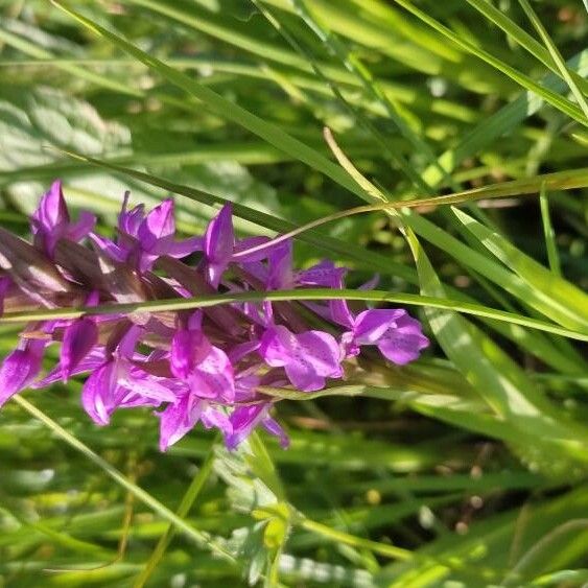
The depth of the flower petal near (219, 243) is 7.3 in.
As far as I can tell, the individual purple floret near (146, 236) is 7.4 in from the camera.
From where the picture was taken, the surface at (393, 383) is about 8.1 in away.
Of the surface at (161, 379) and the sunlit grass blade near (122, 479), the one nearer the lens is the surface at (161, 379).
Looking at the blade of grass crossing flower near (264, 221) and the surface at (402, 29), the one further back is the surface at (402, 29).
Comparing how far the surface at (135, 136) and the curved grass blade near (536, 278) are from the camera, the farther is the surface at (135, 136).
The curved grass blade near (536, 278) lies at a distance from the sunlit grass blade near (122, 479) of about 2.8 in.
